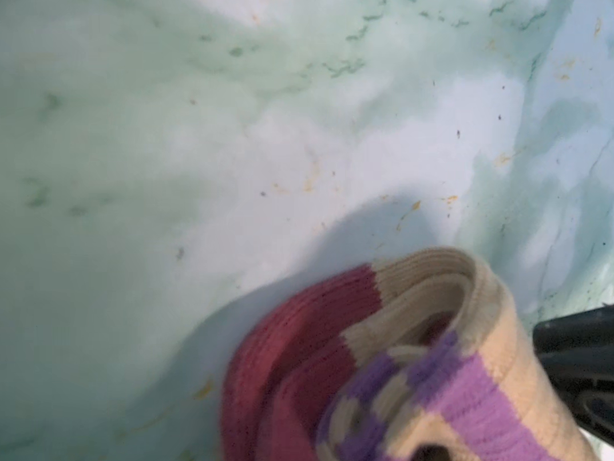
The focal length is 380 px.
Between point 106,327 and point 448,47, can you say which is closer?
point 106,327

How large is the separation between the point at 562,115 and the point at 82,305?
140 millimetres

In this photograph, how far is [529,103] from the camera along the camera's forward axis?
0.11 metres

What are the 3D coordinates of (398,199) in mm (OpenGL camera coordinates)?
(24, 8, -98)

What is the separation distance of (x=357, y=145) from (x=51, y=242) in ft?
0.19

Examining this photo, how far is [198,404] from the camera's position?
0.279 feet

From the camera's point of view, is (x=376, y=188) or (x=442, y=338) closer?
(x=442, y=338)

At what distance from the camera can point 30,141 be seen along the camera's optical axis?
0.08 metres

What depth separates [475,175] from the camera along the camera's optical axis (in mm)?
106

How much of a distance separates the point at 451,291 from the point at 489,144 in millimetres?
49

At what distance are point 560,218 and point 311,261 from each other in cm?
9.3

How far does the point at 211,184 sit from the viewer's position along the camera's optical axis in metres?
0.08

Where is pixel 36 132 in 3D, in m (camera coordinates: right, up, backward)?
(-0.040, 0.014, -0.076)

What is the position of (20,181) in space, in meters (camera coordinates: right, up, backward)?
(-0.042, 0.007, -0.076)

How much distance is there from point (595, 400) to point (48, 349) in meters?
0.11

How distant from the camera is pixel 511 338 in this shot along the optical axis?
6.9 cm

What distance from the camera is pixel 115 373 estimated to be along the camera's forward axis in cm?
8.1

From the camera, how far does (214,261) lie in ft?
0.28

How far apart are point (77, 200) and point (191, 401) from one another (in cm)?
4.0

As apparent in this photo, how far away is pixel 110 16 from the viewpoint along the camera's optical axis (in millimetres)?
79
